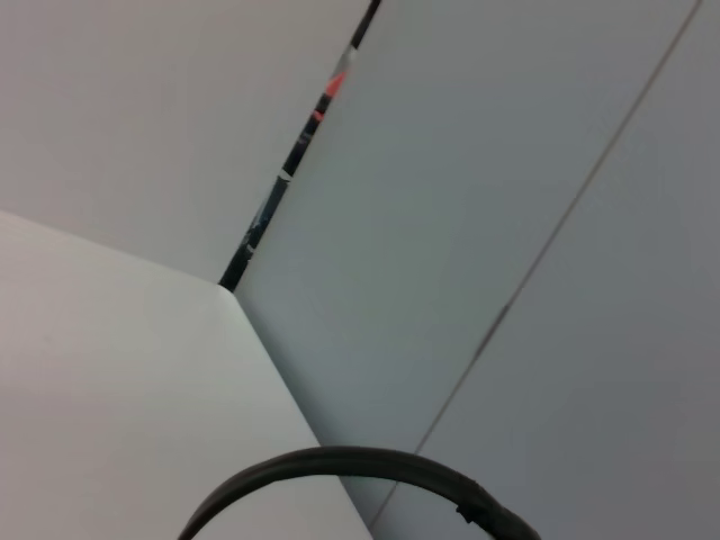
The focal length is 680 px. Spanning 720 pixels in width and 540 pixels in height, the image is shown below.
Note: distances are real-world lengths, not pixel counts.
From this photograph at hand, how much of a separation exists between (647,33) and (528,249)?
168 millimetres

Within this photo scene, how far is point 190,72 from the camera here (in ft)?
2.25

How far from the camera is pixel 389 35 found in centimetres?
72.7

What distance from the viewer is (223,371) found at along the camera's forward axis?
62.9 centimetres

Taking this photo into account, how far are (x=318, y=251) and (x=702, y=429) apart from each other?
0.43 metres

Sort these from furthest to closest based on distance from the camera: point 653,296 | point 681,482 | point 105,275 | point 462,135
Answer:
point 105,275 > point 462,135 > point 653,296 > point 681,482

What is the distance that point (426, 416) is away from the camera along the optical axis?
537 millimetres

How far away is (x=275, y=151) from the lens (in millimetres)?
767

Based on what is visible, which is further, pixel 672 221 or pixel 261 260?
pixel 261 260

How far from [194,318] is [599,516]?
0.44 m

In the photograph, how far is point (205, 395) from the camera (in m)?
0.57

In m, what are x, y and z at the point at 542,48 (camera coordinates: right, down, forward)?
(0.140, -0.178, 0.547)

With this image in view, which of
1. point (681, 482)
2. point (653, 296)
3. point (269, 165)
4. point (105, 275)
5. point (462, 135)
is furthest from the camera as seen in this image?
point (269, 165)

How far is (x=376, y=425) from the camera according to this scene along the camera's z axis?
579mm

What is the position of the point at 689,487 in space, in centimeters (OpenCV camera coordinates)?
(17.3, 11.7, 37.1)

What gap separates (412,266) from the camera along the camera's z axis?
0.60m

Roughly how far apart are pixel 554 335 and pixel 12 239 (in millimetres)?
493

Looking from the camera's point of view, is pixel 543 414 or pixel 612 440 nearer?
pixel 612 440

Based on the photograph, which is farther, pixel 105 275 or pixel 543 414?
pixel 105 275

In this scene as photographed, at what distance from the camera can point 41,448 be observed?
0.41m

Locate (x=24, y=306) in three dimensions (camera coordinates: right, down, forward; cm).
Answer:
(-27.2, 2.8, 54.5)

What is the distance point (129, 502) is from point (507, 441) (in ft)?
0.81

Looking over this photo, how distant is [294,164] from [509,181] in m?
0.34
